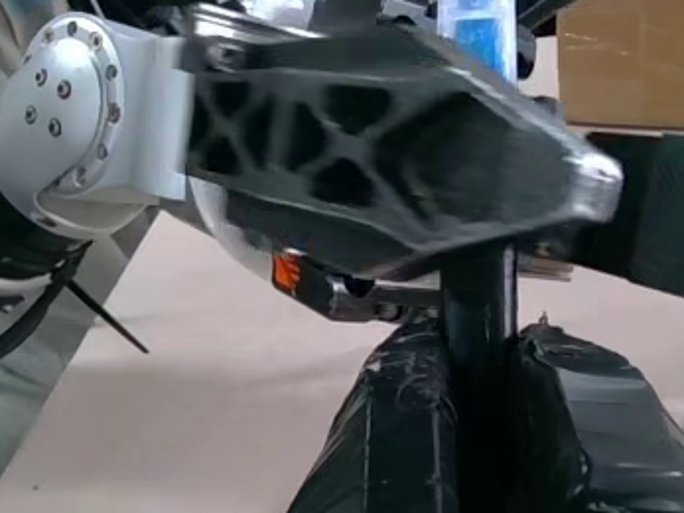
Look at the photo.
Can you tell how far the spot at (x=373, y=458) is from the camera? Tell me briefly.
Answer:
About 6.4 cm.
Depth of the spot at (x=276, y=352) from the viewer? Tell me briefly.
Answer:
Approximately 35.6 cm.
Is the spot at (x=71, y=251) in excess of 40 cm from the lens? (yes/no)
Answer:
no
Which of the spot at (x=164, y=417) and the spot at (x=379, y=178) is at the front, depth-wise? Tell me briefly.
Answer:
The nearer one is the spot at (x=379, y=178).
